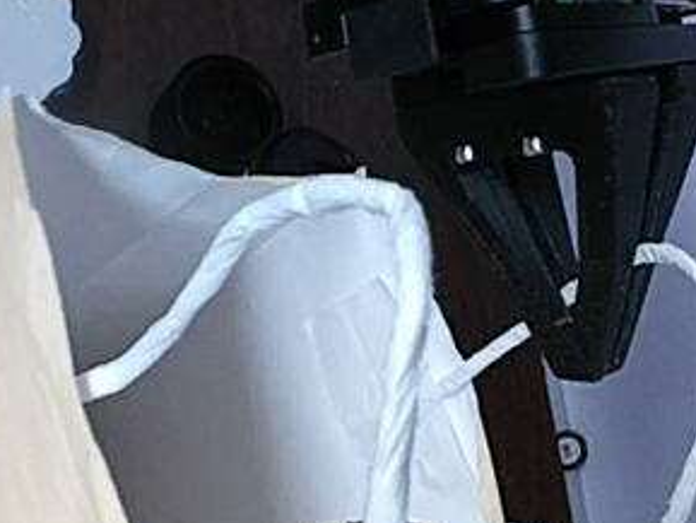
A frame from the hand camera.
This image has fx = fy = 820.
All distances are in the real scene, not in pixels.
<question>From the spot at pixel [66, 406], how far is the spot at pixel [610, 83]? A rough figure will do.</question>
<answer>12 cm</answer>
<question>From the spot at pixel [689, 140], how far is the spot at pixel [299, 157]? A rough figure will do.</question>
<answer>38 cm</answer>
<question>From the spot at pixel [506, 326], how far is the spot at pixel [617, 362]? A rough figure will do.</question>
<answer>56 cm</answer>
<question>Nearer to camera: the spot at pixel [66, 406], or the spot at pixel [689, 140]?</question>
<answer>the spot at pixel [66, 406]</answer>
<question>I want to know how far the spot at pixel [617, 362] is from the camera. A rough figure will do.</question>
<answer>20 cm</answer>
<question>Relative to the camera, is the spot at pixel [506, 326] nearer than the spot at pixel [610, 83]? (Y/N)</question>
<answer>N</answer>
<question>Could you estimate how far the spot at pixel [610, 266] is from the camera? A rough figure will do.</question>
<answer>18 cm</answer>
